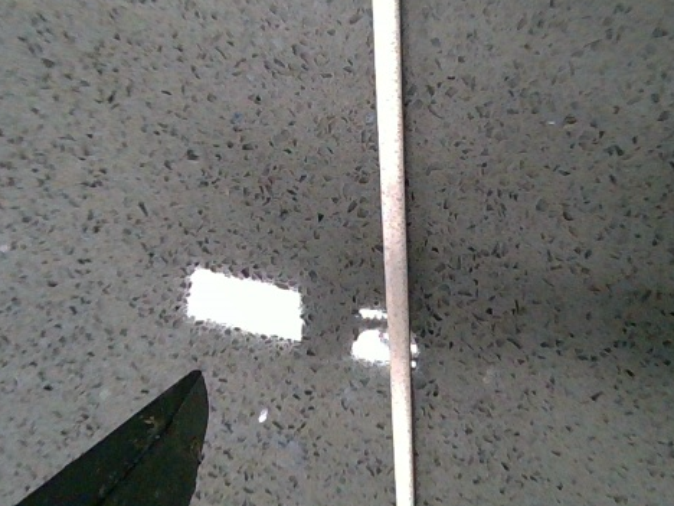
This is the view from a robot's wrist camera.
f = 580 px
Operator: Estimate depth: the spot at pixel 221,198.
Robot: 16.6 cm
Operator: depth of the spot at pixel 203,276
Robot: 17.0 cm
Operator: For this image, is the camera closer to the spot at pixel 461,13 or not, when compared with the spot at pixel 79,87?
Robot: yes
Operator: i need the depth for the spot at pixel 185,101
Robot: 16.4 cm
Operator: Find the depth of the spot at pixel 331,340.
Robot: 16.4 cm
